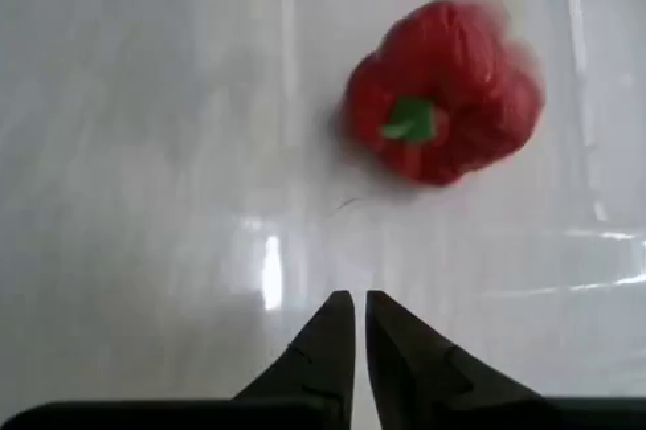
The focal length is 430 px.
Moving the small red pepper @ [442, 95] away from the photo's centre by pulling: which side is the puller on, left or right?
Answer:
right
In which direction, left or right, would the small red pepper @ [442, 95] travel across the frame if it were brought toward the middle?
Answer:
left
